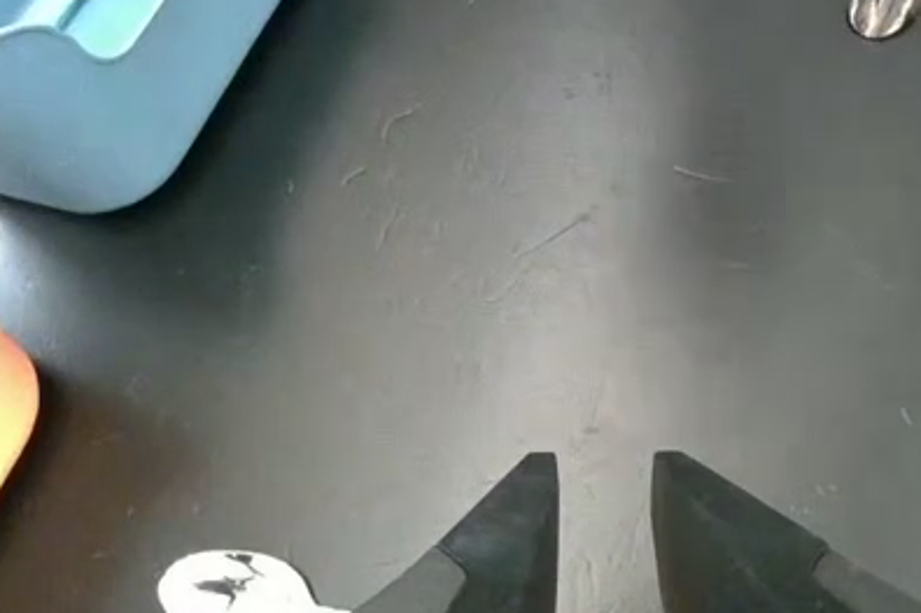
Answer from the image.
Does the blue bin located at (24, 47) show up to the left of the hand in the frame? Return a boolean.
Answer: True
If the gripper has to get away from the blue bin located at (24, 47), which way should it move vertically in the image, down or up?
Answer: Down.
